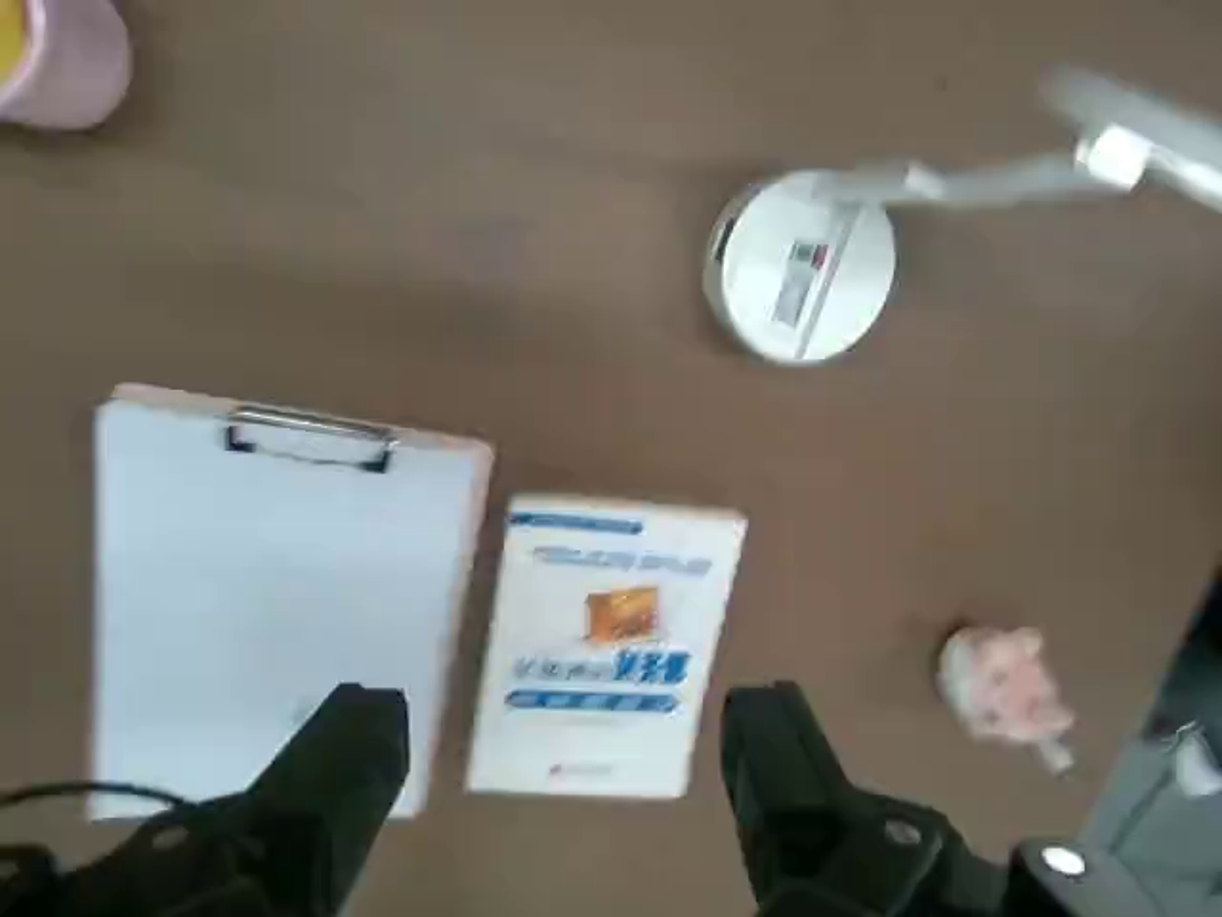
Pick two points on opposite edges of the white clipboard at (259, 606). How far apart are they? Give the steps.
Real size ≈ 22.4 cm
Edge pixels: (96, 580), (452, 638)
Size in pixels = √((452 - 96)² + (638 - 580)²) = 361 px
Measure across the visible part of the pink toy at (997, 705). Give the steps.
Real size ≈ 7.9 cm
Edge pixels: (960, 720), (1055, 683)
Size in pixels = √((1055 - 960)² + (720 - 683)²) = 102 px
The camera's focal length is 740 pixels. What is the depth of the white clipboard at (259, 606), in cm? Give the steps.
Depth = focal length · real size / size in pixels = 740 · 22.4 / 361 = 45.9 cm
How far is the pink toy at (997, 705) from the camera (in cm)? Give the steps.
Depth = focal length · real size / size in pixels = 740 · 7.9 / 102 = 57.3 cm
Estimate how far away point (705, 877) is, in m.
0.667
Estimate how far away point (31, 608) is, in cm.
45.6
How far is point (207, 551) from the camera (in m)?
0.463
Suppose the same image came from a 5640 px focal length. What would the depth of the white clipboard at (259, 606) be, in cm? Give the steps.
Depth = focal length · real size / size in pixels = 5640 · 22.4 / 361 = 350.0 cm
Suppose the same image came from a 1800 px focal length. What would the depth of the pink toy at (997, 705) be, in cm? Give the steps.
Depth = focal length · real size / size in pixels = 1800 · 7.9 / 102 = 139.4 cm
